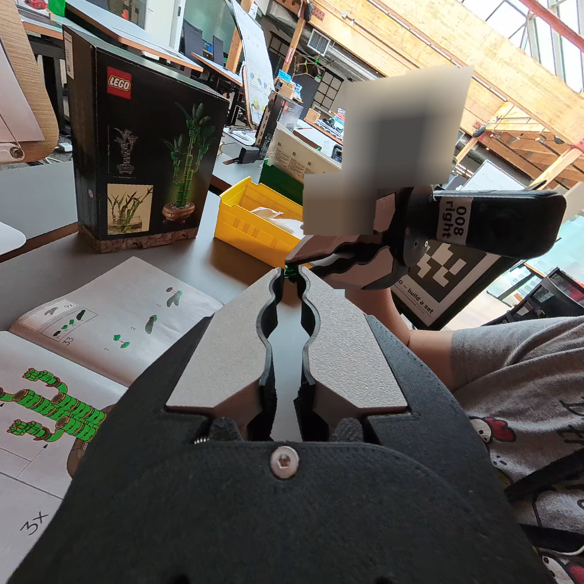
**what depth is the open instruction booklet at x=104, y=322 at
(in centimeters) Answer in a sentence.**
The camera is separated from the open instruction booklet at x=104, y=322 by 31.7 centimeters.

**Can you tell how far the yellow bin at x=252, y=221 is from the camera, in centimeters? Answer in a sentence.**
The photo places the yellow bin at x=252, y=221 at a depth of 52.9 centimeters.

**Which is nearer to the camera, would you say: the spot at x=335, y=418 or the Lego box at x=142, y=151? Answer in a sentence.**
Comparing how far the spot at x=335, y=418 and the Lego box at x=142, y=151 are from the camera, the nearer is the spot at x=335, y=418.

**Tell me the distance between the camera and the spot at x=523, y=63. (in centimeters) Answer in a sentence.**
The depth of the spot at x=523, y=63 is 414.6 centimeters.

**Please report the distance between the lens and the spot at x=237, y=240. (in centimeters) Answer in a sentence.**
The spot at x=237, y=240 is at a depth of 56.7 centimeters.

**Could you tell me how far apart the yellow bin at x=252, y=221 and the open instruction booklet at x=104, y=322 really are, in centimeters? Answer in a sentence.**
A straight line from the yellow bin at x=252, y=221 to the open instruction booklet at x=104, y=322 would be 32.7 centimeters long.

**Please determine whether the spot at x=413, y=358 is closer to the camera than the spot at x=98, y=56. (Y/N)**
Y

